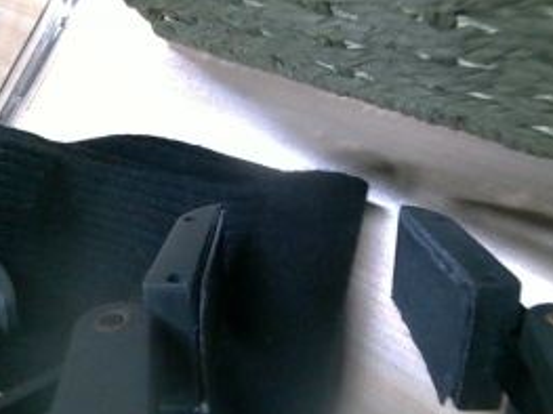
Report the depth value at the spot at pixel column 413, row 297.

0.085 m

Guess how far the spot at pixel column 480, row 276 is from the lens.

0.067 m

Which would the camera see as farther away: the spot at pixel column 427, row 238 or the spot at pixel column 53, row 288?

the spot at pixel column 53, row 288

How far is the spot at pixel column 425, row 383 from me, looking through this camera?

0.102 m

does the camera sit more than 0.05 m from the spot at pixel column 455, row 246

yep

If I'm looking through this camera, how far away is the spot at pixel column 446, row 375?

0.074 m

